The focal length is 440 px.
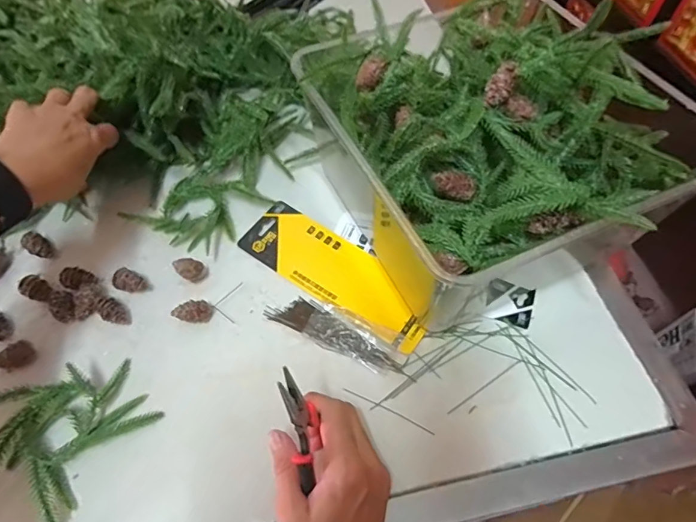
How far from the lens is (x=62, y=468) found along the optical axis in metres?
0.356

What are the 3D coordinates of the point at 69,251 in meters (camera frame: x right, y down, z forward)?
(-0.312, -0.011, 0.490)

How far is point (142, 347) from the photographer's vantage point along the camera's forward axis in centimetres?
42.4

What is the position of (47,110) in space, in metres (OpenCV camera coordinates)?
(-0.267, -0.133, 0.393)

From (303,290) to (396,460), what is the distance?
187mm

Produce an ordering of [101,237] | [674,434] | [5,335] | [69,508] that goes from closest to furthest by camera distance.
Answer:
[69,508] → [674,434] → [5,335] → [101,237]

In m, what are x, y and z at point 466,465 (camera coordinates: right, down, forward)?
(0.099, 0.171, 0.366)

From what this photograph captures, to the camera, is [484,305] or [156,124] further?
[156,124]

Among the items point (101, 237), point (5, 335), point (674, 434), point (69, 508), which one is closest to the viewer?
point (69, 508)

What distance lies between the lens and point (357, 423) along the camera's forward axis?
33.3 centimetres

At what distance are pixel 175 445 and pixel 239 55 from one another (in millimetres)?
475

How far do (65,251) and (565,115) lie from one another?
52.3 cm

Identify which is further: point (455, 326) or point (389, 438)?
point (455, 326)

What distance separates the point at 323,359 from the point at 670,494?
629 mm

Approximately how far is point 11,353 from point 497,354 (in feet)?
1.483

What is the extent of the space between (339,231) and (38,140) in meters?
0.290

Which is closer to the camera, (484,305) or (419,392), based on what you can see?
(419,392)

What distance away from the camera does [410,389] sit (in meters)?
0.404

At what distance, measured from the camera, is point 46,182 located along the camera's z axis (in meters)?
0.360

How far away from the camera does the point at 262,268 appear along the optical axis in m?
0.476

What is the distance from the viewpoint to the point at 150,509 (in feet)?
1.162

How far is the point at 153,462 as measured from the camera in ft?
1.208

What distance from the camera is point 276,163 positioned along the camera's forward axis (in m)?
0.561
